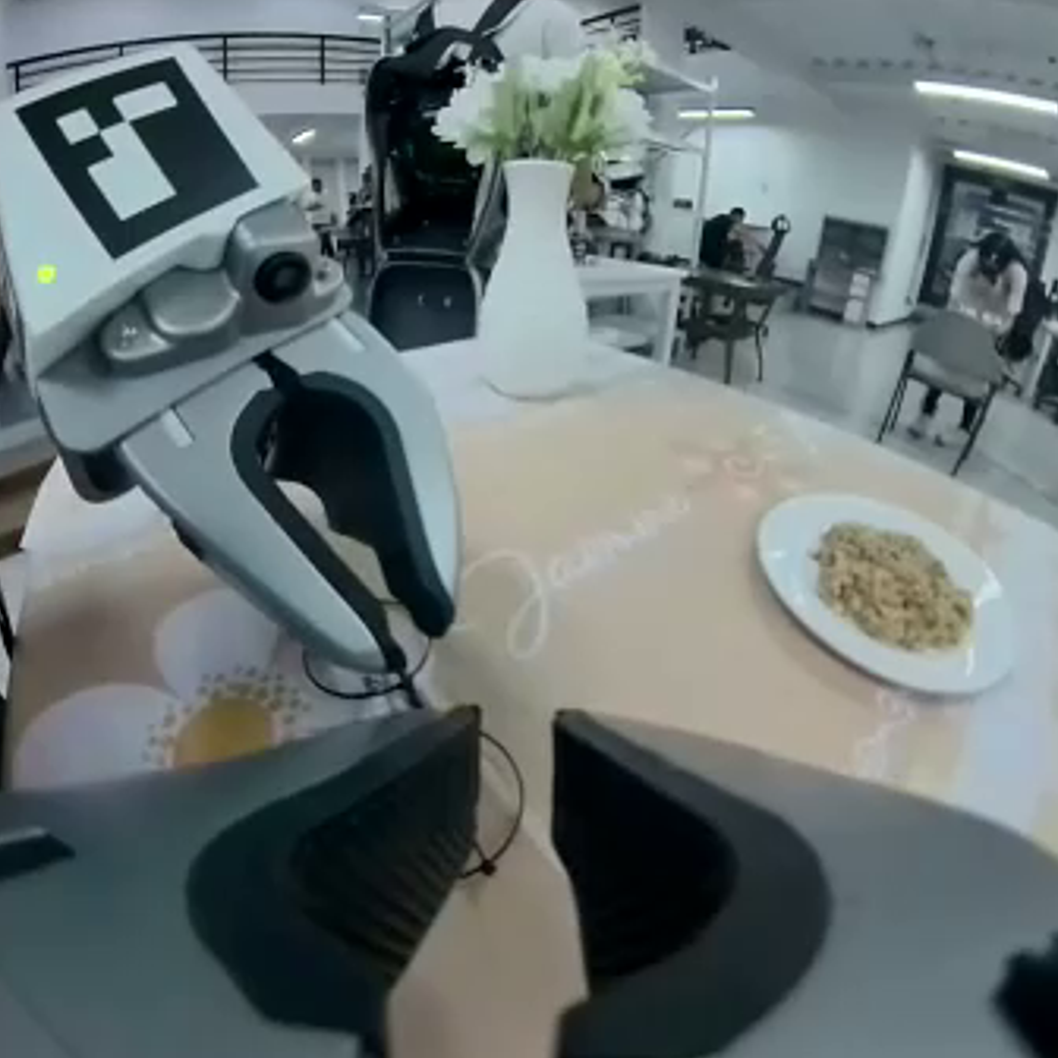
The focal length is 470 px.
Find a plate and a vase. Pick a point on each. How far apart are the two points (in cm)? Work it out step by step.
Plate: at (791, 530), depth ≈ 25.7 cm
Vase: at (533, 313), depth ≈ 40.4 cm
Difference in the image plane ≈ 23.2 cm
Depth difference = 40.4 − 25.7 = 14.7 cm
Total distance = √(difference in the image plane² + depth difference²) = √(23.2² + 14.7²) = 27.5 cm
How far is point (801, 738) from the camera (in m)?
0.156
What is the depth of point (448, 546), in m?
0.154
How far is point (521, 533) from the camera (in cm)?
26.4
